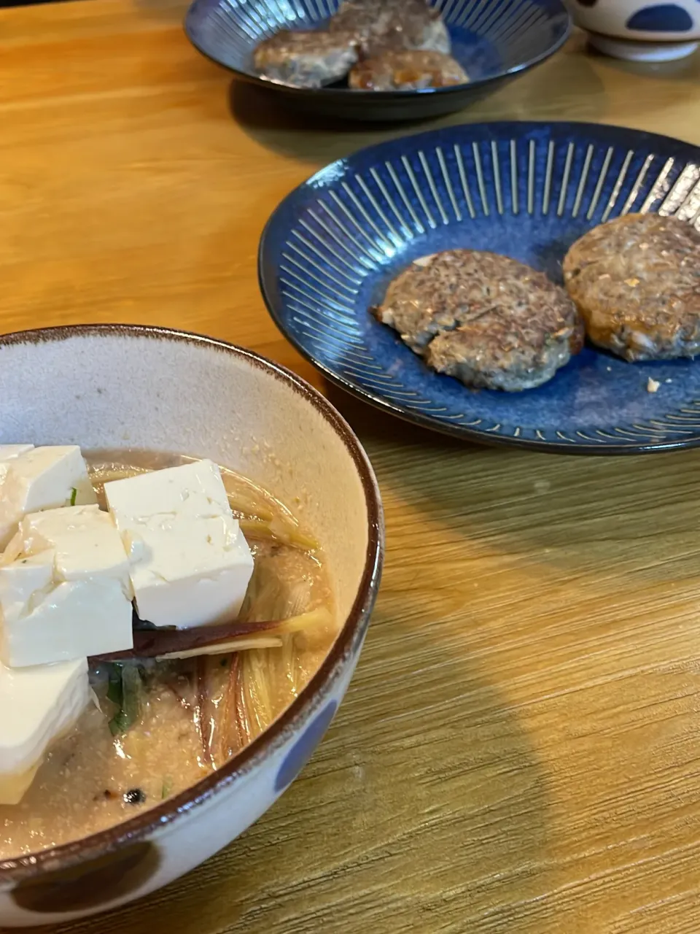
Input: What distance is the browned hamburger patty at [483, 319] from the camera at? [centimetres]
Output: 46.3 centimetres.
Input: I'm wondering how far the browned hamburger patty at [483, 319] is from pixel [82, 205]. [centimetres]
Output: 20.8 centimetres.
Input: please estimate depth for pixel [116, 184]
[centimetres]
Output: 57.5 centimetres.
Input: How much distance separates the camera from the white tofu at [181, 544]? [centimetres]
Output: 31.8 centimetres.
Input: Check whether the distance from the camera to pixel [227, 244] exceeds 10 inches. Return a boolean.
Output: True
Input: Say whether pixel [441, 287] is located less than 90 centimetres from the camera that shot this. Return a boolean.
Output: True
